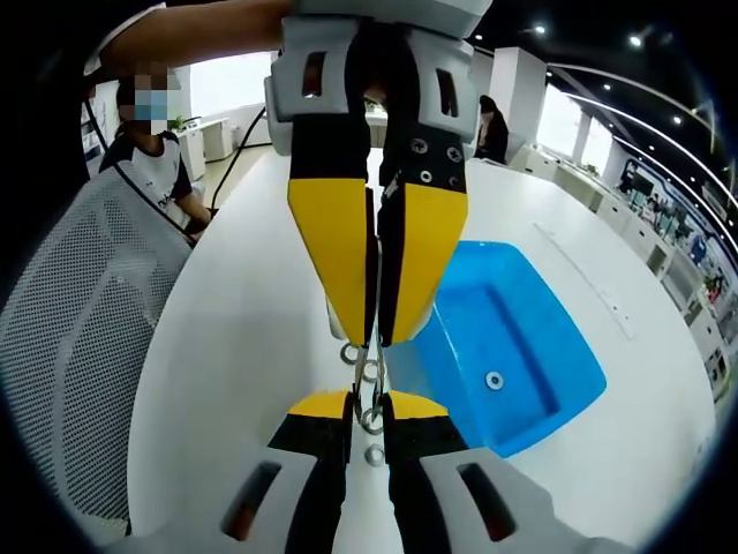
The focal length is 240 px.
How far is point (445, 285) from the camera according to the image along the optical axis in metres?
0.23

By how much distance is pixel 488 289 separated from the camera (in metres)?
0.23

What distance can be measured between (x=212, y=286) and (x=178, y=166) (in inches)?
27.83

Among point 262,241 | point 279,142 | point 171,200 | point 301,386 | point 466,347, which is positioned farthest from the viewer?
point 171,200

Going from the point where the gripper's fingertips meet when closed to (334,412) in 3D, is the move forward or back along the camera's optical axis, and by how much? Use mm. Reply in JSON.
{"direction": "back", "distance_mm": 44}

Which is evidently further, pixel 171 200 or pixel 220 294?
pixel 171 200

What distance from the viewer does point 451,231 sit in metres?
0.07

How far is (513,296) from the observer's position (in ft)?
0.69

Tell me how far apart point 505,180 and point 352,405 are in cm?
74.9

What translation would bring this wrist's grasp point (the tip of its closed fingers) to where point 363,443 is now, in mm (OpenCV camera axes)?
(-9, 37, 0)

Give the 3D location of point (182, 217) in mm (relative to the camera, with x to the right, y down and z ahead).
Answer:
(-667, -227, 651)

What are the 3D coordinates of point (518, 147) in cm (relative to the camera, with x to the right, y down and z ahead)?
(131.9, -120.9, 165.4)

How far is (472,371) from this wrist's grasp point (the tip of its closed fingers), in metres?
0.08

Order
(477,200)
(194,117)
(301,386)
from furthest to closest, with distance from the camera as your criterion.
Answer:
1. (194,117)
2. (477,200)
3. (301,386)

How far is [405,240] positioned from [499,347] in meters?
0.17

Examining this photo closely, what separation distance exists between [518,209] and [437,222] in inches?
19.42

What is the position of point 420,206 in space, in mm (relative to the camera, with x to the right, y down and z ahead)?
(14, -21, 65)

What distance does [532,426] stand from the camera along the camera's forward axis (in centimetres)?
12.8

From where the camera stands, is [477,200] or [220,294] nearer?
[220,294]

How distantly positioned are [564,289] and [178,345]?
442mm

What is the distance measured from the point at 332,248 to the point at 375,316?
0.03 metres

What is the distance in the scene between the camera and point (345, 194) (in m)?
0.06

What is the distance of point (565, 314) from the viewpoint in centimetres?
14.8

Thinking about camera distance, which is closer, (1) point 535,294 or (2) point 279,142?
(2) point 279,142

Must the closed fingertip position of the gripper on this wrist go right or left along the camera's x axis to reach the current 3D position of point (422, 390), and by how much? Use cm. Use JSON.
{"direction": "right", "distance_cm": 3.2}

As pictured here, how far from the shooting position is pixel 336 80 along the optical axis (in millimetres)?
59

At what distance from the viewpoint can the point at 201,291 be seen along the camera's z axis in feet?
0.66
